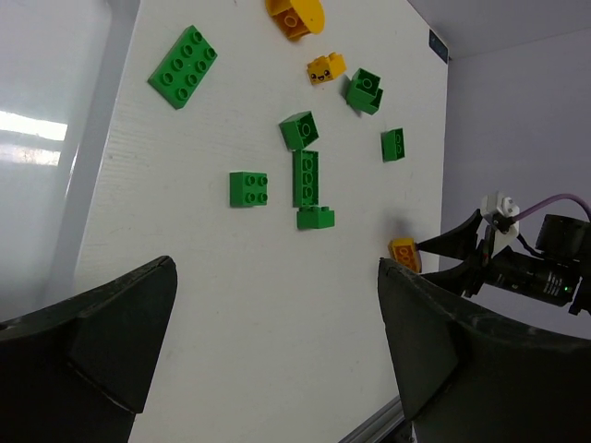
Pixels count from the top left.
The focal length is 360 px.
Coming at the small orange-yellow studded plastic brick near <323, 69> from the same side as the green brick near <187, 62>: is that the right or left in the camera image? left
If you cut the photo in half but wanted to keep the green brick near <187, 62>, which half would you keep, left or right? left
